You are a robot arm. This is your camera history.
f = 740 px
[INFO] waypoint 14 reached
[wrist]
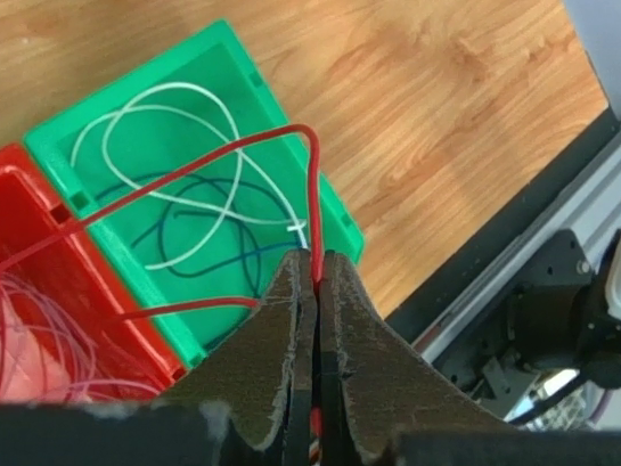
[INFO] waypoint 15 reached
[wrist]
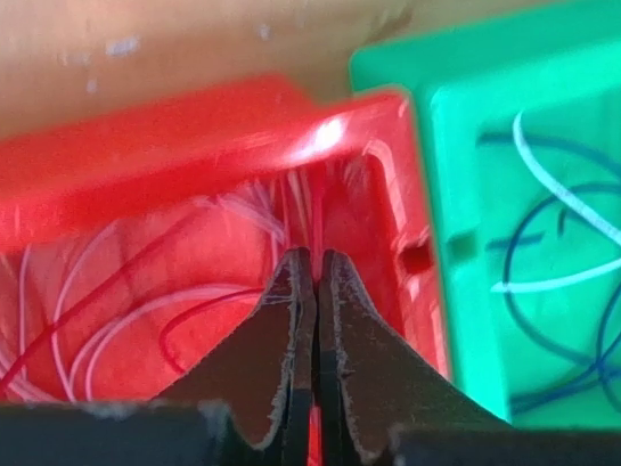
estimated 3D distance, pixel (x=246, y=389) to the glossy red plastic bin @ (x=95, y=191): 60 mm
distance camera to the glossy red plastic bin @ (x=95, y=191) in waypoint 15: 128 mm
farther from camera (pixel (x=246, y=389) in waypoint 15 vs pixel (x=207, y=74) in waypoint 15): pixel (x=207, y=74) in waypoint 15
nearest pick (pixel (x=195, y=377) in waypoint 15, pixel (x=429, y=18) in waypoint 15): pixel (x=195, y=377) in waypoint 15
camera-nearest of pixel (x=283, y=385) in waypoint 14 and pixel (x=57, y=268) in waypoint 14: pixel (x=283, y=385) in waypoint 14
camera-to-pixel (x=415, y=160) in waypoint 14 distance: 543 mm
